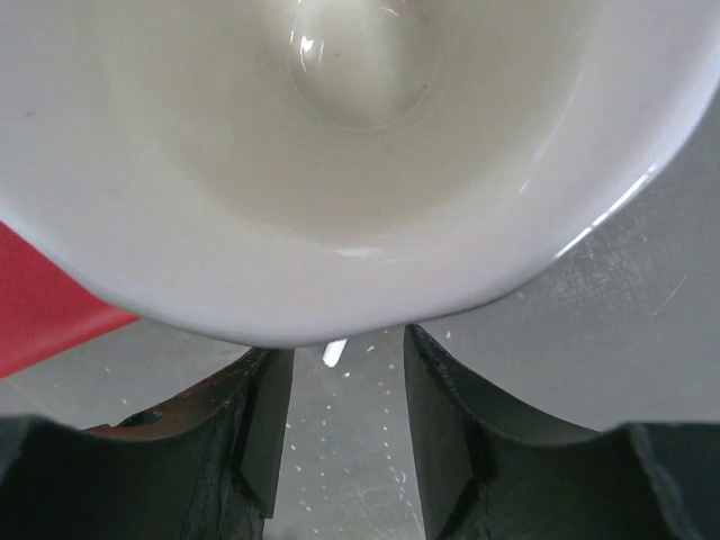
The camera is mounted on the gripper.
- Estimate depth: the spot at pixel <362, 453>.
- approx. 0.193 meters
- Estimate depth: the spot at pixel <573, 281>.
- approx. 0.159 meters
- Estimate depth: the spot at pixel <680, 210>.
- approx. 0.147 meters
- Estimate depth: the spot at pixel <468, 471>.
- approx. 0.067 meters
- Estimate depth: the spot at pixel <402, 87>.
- approx. 0.130 meters
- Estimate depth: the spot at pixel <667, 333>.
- approx. 0.162 meters
